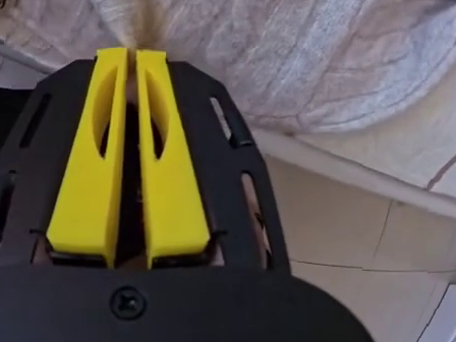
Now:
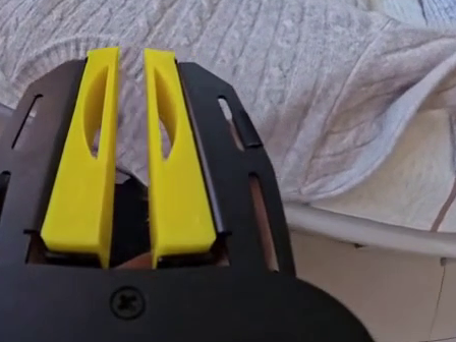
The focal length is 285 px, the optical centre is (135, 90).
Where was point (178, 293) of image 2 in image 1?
on the gripper
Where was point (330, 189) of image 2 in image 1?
[339, 121]
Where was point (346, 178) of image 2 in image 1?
[367, 108]
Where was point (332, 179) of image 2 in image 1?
[345, 106]
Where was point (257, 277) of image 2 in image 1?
on the gripper
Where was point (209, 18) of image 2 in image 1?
out of view
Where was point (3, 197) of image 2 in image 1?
on the gripper
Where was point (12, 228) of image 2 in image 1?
on the gripper
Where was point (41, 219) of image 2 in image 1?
on the gripper
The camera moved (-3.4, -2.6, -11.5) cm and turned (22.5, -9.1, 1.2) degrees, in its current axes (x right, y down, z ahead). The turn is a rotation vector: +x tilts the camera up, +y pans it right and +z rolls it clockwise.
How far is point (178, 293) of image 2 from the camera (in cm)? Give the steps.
Match in image 1: it moves with the camera, so can't triangulate
Estimated depth ≈ 4.6 cm
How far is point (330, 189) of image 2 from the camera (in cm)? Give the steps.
Match in image 1: (339, 121)
Lens distortion: too large to triangulate
Estimated depth ≈ 22.9 cm
